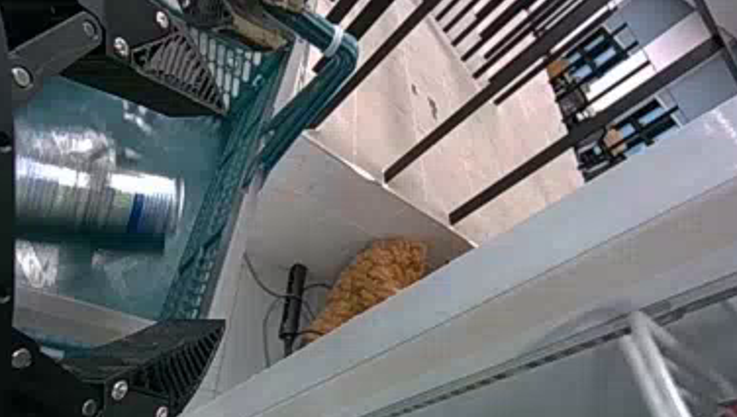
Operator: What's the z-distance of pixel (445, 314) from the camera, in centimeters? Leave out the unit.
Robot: 26.5
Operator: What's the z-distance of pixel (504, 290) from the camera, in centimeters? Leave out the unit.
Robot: 24.1
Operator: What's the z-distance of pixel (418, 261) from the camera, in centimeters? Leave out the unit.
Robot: 136.4
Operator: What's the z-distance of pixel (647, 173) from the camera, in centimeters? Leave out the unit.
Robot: 20.5
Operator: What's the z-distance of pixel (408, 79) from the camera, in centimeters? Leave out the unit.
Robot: 191.0
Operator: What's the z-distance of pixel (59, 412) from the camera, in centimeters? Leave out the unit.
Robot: 9.8
